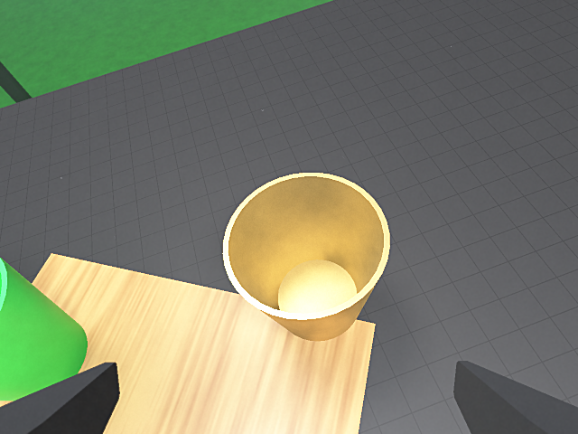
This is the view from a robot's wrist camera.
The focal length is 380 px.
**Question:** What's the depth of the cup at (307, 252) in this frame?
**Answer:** Its depth is about 11.2 inches.

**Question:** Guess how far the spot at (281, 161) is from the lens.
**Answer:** 14.1 inches.

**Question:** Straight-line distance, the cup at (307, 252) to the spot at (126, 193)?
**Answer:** They're about 7.5 inches apart.

